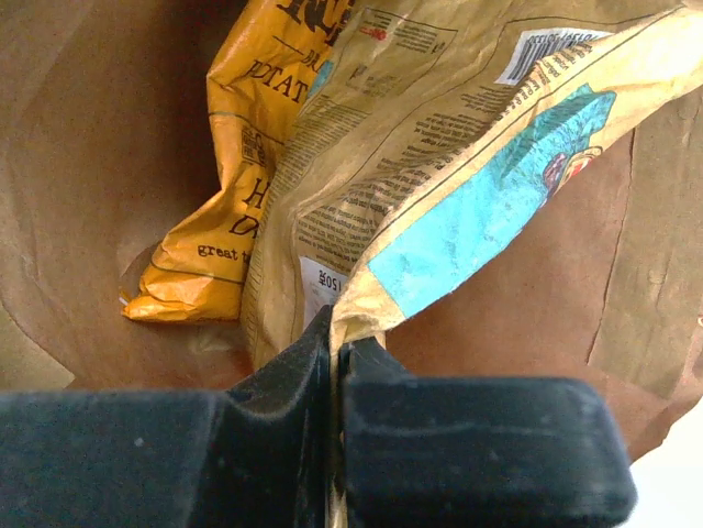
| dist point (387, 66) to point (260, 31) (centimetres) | 6.4 |
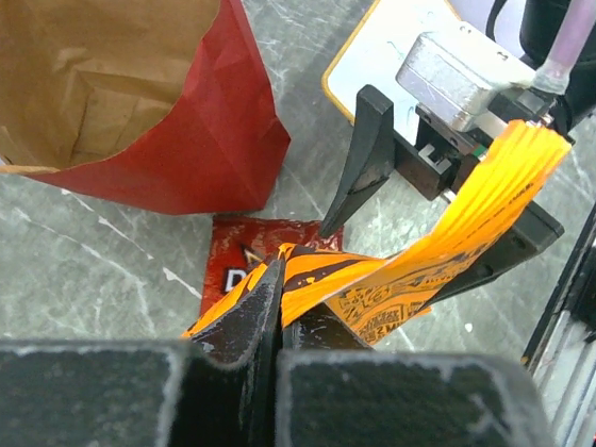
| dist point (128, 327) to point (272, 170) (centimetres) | 26.9 |
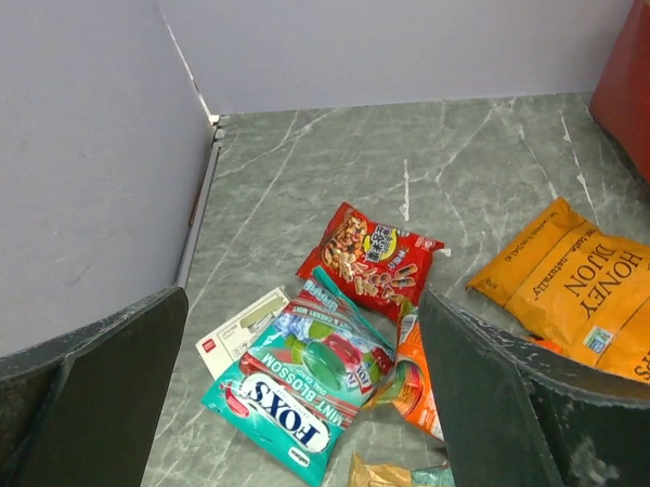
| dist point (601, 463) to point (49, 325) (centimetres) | 40.4 |
